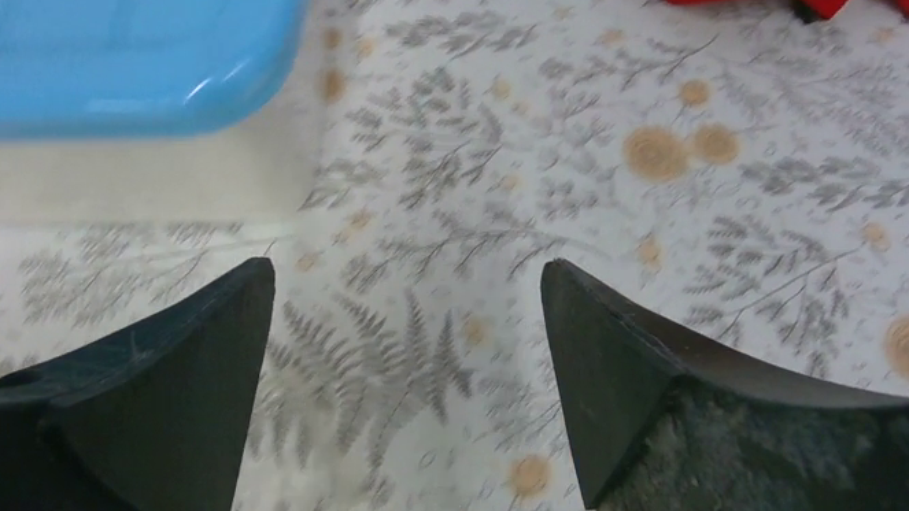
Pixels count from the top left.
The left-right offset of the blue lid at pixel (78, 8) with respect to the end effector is 12 centimeters left.
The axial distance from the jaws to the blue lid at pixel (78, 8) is 10 centimeters.
